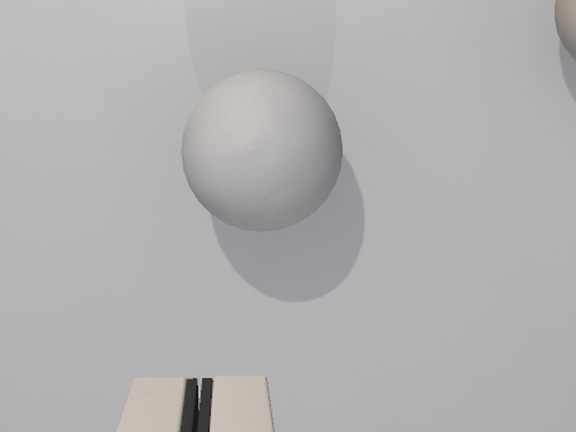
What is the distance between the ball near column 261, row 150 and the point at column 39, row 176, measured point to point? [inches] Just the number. 3.5
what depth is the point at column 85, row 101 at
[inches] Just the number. 9.5
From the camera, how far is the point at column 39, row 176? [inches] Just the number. 9.6
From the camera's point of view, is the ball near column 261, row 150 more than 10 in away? No
